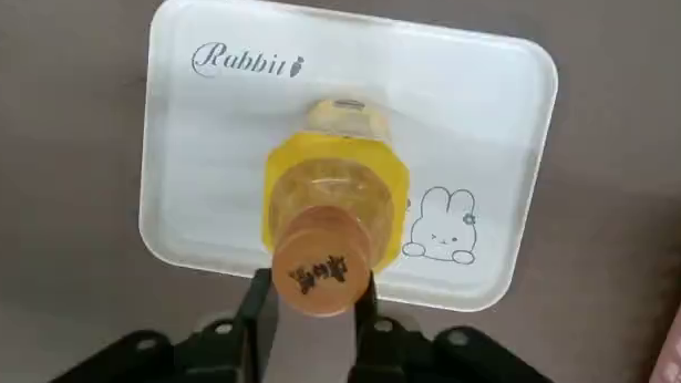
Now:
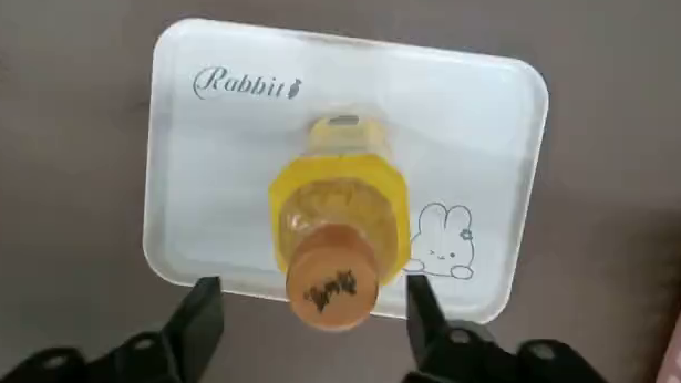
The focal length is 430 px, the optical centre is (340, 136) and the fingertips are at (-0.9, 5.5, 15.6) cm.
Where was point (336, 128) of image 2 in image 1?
[335, 112]
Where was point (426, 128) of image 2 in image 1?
[430, 112]
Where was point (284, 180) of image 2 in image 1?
[277, 160]
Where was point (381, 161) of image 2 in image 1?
[381, 144]
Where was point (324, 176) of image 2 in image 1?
[319, 156]
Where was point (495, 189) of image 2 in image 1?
[498, 177]
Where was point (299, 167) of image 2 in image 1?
[293, 146]
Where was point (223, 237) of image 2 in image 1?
[221, 219]
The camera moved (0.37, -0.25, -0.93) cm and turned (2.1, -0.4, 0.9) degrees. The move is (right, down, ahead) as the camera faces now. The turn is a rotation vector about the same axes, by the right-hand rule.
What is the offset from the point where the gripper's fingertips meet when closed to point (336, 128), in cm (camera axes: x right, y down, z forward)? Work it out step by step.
Same point in image 1: (335, 112)
Lens distortion: small
With the camera's turn undone = (335, 112) rotated by (-2.1, 0.4, -0.9) degrees = (338, 128)
Shift in x = 338 − 336 = 2 px, too small to triangulate
Estimated depth ≈ 31.0 cm
Right of the camera = (x − centre x) × depth / focal length = (336 − 340) × 31.0 / 430 = -0.3 cm
Down from the camera = (y − centre y) × depth / focal length = (128 − 136) × 31.0 / 430 = -0.6 cm
From the fingertips = (right, down, depth) − fingertips = (-0.3, -0.6, 31.0) − (-0.9, 5.5, 15.6) = (0.6, -6.1, 15.4) cm
Between the fingers? no
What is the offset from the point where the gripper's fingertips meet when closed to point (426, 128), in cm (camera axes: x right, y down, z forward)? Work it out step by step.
Same point in image 1: (430, 112)
Lens distortion: small
With the camera's turn undone = (430, 112) rotated by (-2.1, 0.4, -0.9) degrees = (433, 126)
Shift in x = 433 − 426 = 7 px, too small to triangulate
Estimated depth ≈ 33.9 cm
Right of the camera = (x − centre x) × depth / focal length = (426 − 340) × 33.9 / 430 = 6.8 cm
Down from the camera = (y − centre y) × depth / focal length = (128 − 136) × 33.9 / 430 = -0.6 cm
From the fingertips = (right, down, depth) − fingertips = (6.8, -0.6, 33.9) − (-0.9, 5.5, 15.6) = (7.7, -6.1, 18.3) cm
Between the fingers? no
